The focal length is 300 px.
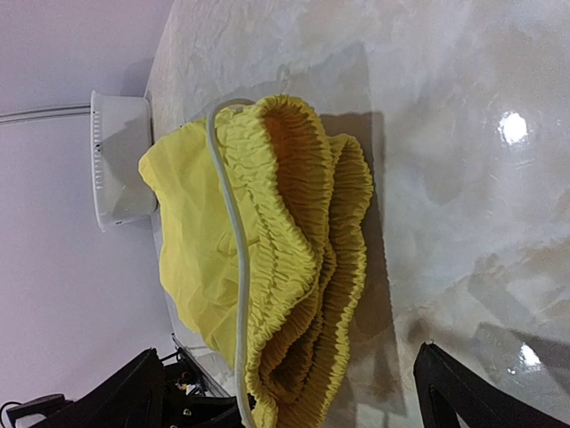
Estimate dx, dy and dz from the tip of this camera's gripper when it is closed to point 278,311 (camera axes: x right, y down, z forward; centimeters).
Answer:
(-0.5, -0.7, 4.3)

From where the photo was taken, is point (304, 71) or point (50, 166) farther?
point (50, 166)

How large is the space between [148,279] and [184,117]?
1.971 ft

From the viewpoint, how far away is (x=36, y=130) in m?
0.693

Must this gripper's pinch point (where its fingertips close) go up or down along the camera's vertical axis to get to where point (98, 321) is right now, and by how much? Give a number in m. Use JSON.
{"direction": "down", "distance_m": 0.260}

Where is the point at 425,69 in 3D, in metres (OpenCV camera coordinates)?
(0.060, -0.062, 0.112)

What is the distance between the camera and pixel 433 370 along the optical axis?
8.0 cm

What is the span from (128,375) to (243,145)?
103mm

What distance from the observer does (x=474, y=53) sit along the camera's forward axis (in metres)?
0.092

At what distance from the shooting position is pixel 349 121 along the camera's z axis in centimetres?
15.6

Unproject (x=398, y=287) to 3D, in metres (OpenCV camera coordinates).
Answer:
(0.056, 0.037, 0.142)

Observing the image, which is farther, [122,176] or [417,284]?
[122,176]

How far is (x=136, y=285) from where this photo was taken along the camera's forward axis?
31.91 inches

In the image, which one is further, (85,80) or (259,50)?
(85,80)

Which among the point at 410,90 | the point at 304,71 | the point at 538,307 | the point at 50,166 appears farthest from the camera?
the point at 50,166

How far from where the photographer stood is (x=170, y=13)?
46.7 centimetres

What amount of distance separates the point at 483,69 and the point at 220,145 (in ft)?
0.444

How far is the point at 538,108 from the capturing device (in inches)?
3.00

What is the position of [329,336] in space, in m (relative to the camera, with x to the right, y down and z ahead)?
(0.022, 0.063, 0.146)

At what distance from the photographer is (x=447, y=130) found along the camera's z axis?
0.360ft

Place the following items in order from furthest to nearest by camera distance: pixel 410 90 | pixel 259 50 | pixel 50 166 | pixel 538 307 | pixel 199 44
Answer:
pixel 50 166
pixel 199 44
pixel 259 50
pixel 410 90
pixel 538 307

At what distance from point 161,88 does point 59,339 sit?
0.735m

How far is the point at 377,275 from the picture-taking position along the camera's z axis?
153 mm

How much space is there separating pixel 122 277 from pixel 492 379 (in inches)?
35.73

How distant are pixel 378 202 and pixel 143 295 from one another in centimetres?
85.6

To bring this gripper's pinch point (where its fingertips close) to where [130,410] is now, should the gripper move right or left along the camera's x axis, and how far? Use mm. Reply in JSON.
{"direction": "left", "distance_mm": 47}

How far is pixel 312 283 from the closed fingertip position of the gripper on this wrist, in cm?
4.8
